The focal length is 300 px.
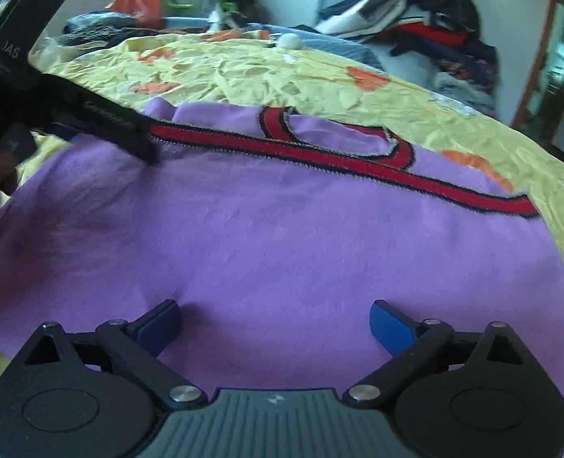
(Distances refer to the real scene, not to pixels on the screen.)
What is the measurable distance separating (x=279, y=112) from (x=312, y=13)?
8.234 feet

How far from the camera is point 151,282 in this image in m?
0.16

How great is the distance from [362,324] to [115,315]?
13.0 cm

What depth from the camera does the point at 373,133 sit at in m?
0.32

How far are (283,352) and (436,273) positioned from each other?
0.381ft

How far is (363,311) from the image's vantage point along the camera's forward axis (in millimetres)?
158

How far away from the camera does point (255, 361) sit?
0.432 feet

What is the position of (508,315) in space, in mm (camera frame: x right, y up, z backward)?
(155, -58, -161)

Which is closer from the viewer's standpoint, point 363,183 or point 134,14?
point 363,183

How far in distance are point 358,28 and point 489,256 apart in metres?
1.75

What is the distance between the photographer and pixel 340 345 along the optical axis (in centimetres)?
14.2

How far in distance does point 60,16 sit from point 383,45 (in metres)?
2.08

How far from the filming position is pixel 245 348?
136 mm

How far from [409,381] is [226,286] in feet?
0.38

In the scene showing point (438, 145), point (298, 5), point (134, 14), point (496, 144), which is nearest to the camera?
point (438, 145)

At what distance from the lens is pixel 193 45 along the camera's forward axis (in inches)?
22.07

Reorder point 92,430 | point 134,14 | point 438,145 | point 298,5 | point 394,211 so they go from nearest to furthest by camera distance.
point 92,430 < point 394,211 < point 438,145 < point 134,14 < point 298,5

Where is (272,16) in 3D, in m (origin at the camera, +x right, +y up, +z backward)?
(-0.083, 1.961, -2.326)

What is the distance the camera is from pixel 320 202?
8.74 inches

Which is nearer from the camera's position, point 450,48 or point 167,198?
point 167,198

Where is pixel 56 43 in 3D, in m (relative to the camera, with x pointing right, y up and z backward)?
(-0.544, 0.457, -0.486)

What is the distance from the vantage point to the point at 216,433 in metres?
0.04

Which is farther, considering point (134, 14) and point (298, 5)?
point (298, 5)
